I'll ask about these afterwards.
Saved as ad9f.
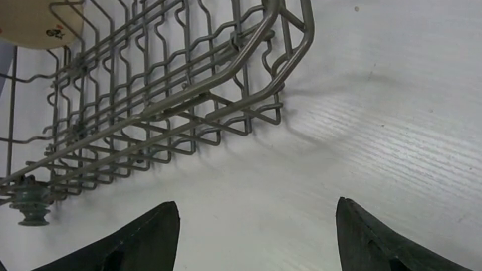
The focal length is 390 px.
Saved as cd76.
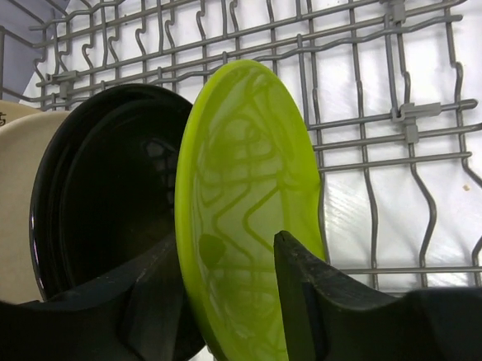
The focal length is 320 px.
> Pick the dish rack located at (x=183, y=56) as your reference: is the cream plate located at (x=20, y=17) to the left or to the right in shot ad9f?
left
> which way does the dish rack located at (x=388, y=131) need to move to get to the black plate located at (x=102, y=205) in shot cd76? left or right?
left
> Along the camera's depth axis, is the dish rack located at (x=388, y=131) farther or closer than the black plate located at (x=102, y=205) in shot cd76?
farther
